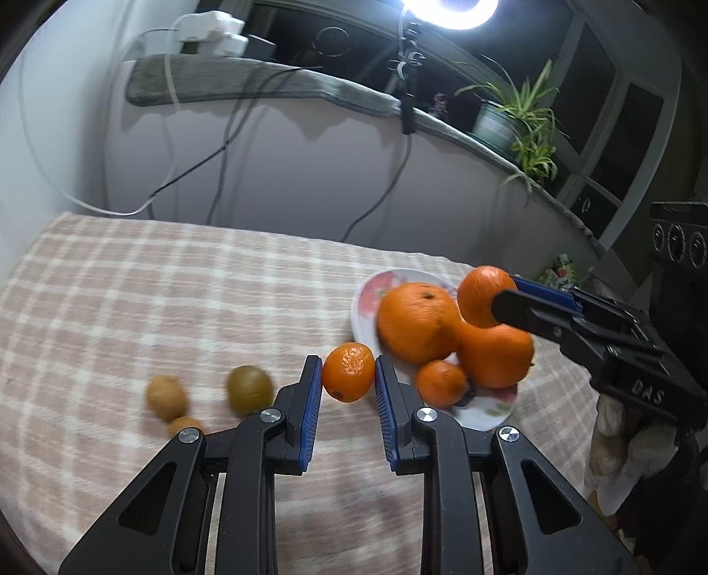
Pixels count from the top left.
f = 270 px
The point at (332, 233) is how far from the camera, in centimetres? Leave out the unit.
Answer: 51.0
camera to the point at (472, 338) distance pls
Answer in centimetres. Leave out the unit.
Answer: 20.8
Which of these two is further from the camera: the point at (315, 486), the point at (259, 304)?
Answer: point at (259, 304)
